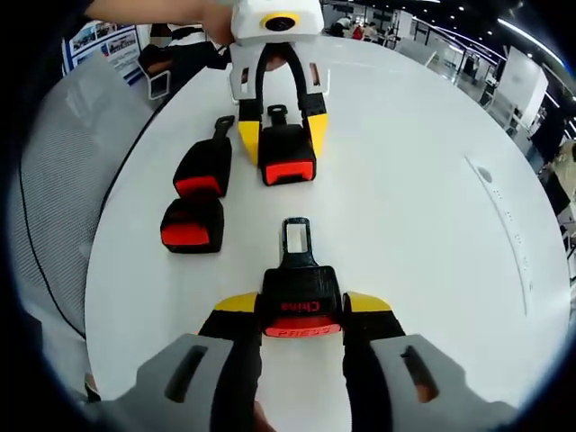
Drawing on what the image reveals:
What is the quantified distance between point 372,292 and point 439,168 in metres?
0.21

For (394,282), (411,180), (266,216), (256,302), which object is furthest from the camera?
(411,180)

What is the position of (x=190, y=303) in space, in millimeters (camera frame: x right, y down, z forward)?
(-84, 72, 126)

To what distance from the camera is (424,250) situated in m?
0.15

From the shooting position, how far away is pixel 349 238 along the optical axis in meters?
0.16

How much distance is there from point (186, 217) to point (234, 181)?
0.246ft

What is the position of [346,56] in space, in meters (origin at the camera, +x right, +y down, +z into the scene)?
(0.204, -0.613, 0.526)

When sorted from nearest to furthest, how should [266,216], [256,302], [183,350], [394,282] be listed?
[183,350] < [256,302] < [394,282] < [266,216]

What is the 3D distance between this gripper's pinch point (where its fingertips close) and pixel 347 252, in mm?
56

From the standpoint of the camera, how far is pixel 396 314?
0.12m

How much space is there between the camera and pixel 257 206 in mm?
174

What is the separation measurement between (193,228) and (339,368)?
149mm

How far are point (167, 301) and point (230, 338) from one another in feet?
0.35

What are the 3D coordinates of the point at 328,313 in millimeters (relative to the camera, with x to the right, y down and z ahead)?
(20, 57, 99)

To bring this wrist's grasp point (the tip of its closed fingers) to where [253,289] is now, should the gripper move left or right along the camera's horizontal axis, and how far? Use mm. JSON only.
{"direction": "left", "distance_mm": 35}

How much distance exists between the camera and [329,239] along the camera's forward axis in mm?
156

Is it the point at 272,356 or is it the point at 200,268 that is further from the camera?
the point at 200,268

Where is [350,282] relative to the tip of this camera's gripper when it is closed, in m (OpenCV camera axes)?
(0.040, -0.010, 0.011)

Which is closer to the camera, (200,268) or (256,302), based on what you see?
(256,302)

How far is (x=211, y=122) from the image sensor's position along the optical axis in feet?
0.85

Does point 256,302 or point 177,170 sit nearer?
point 256,302

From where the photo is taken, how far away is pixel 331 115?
25.9 cm

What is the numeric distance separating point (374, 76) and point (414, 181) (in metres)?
0.41

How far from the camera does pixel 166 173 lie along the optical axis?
0.20 meters

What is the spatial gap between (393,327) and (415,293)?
8.8cm

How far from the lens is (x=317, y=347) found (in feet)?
0.36

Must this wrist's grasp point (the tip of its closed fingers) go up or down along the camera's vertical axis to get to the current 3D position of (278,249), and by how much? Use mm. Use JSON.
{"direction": "up", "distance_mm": 34}
